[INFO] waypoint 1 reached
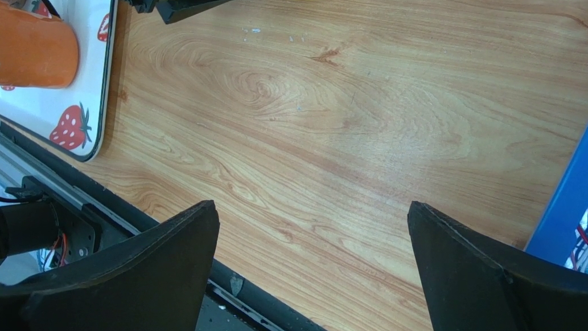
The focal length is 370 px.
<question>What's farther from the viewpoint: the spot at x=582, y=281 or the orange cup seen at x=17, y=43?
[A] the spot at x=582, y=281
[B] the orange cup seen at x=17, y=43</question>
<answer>B</answer>
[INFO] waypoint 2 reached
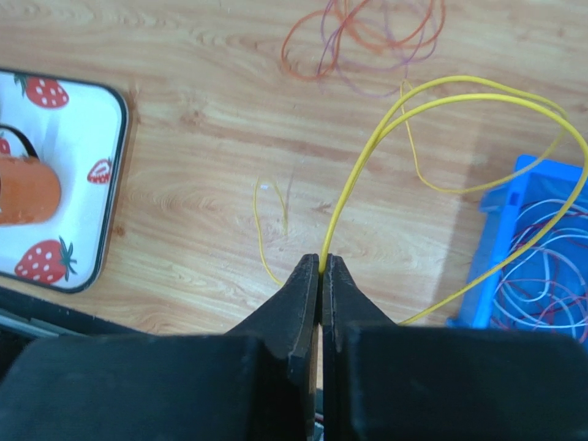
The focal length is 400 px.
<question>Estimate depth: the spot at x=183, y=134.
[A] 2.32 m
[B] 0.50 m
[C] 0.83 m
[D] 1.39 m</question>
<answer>B</answer>
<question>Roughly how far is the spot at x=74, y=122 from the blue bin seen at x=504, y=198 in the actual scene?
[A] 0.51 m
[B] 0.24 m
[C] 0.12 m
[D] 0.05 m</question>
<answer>A</answer>
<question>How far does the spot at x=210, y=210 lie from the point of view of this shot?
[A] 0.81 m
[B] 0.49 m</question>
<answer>B</answer>
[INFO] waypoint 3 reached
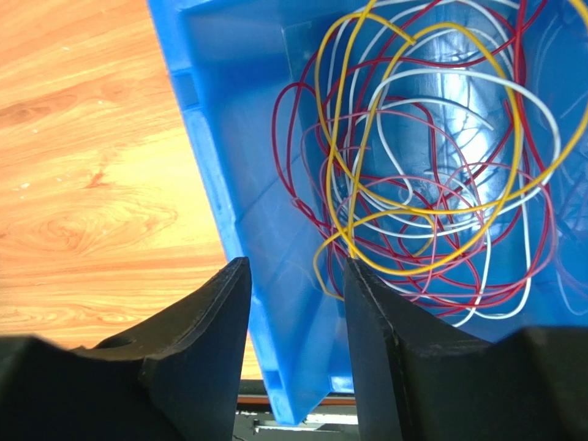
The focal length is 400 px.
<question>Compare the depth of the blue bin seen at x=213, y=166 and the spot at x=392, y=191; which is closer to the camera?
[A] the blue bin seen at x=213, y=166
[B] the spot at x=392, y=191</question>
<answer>A</answer>
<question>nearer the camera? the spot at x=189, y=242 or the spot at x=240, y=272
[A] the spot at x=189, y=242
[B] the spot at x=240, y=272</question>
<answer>B</answer>
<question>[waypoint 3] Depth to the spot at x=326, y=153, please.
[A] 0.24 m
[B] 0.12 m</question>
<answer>A</answer>
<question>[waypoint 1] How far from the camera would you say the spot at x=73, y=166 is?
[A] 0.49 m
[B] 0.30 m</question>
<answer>A</answer>
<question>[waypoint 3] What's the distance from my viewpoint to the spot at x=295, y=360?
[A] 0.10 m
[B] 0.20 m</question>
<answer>B</answer>
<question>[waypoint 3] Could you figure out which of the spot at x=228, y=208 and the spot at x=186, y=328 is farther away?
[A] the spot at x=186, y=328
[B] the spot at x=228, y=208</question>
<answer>B</answer>
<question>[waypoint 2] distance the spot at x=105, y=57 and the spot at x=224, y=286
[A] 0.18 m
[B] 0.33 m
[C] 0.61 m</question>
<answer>B</answer>
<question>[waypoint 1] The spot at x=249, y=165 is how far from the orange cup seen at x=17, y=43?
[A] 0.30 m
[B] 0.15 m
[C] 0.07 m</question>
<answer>A</answer>
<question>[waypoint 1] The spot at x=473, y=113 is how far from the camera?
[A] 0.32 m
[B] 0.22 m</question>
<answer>B</answer>
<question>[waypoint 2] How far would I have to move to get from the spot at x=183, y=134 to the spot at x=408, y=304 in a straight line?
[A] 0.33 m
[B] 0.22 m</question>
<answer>A</answer>
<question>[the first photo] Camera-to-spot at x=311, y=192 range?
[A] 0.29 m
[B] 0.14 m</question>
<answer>A</answer>
